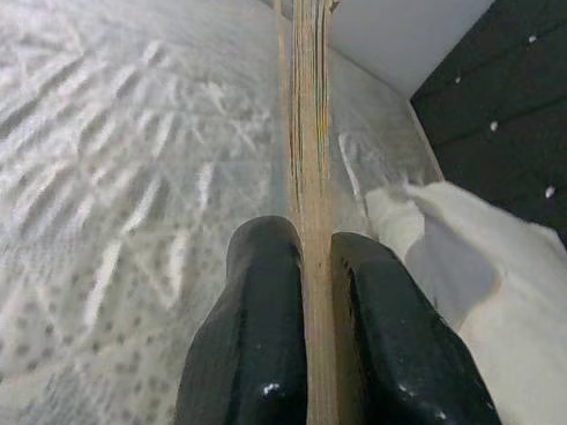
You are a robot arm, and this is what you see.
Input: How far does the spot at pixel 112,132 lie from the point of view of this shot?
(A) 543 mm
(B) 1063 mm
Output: A
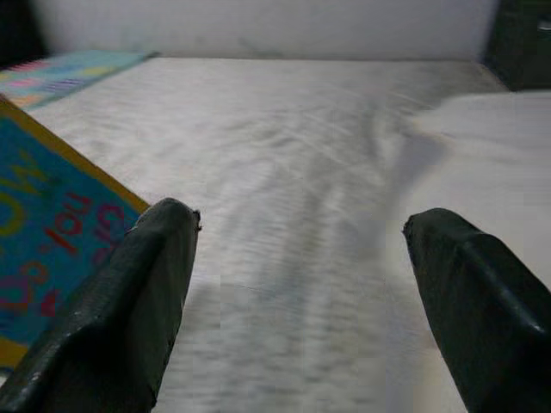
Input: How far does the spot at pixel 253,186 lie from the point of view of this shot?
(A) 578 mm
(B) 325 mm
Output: A
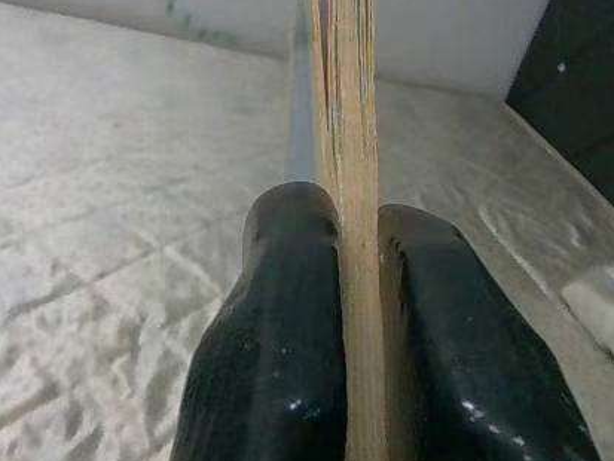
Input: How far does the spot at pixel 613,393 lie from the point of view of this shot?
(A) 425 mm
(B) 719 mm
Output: B
